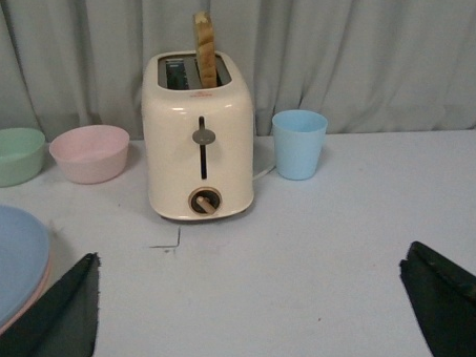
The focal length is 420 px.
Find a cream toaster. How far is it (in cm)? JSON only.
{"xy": [198, 130], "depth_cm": 44.0}
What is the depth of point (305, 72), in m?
0.655
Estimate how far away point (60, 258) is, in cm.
48.3
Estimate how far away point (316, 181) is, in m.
0.606
